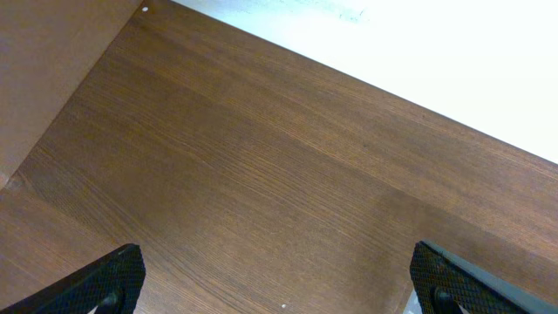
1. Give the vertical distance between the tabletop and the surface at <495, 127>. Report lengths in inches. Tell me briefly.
It's 0.7 in up.
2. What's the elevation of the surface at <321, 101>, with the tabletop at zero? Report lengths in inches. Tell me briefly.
It's 0.0 in up.
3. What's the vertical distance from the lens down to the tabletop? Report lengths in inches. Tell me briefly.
It's 17.6 in up.
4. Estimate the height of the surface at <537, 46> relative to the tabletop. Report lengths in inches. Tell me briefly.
Its height is 6.9 in.
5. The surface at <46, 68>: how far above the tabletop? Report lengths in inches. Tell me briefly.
Its height is 2.4 in.
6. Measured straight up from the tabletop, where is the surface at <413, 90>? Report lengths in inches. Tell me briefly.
It's 0.9 in up.
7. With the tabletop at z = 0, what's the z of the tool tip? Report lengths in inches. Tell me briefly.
I'd estimate 13.7 in.
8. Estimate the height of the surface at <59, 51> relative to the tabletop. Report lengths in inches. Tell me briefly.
Its height is 2.4 in.
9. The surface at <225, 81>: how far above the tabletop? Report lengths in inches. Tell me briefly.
Its height is 0.0 in.
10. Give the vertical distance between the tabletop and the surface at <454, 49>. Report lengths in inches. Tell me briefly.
It's 5.2 in up.
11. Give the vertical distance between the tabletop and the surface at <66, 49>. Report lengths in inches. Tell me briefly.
It's 2.2 in up.
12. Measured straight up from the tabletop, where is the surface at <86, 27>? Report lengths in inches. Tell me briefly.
Its height is 2.0 in.
